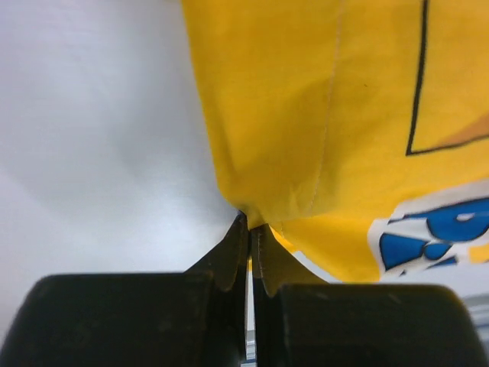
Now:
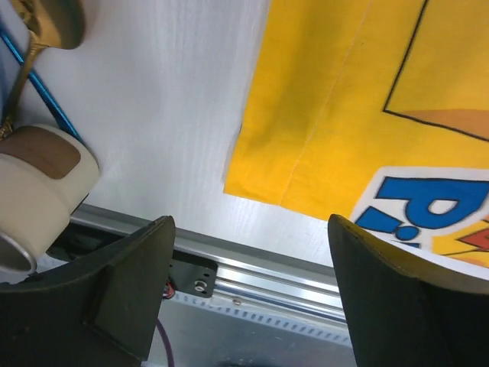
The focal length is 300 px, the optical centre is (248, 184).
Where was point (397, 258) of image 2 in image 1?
on the gripper
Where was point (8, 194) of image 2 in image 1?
out of view
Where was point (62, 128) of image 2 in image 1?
out of view
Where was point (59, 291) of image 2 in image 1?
on the gripper
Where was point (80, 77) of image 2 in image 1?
out of view
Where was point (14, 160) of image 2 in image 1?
out of view
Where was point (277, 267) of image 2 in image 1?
hidden
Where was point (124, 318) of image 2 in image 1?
on the gripper
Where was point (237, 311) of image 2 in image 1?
out of view
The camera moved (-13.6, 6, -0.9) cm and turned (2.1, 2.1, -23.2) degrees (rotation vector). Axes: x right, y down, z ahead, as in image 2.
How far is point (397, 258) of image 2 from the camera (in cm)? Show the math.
Match in image 1: it moves with the camera, so can't triangulate
Depth by eye ≈ 8.9 cm
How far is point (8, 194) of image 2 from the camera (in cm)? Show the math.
Match in image 1: out of view, so can't triangulate
Depth by eye ≈ 17.4 cm
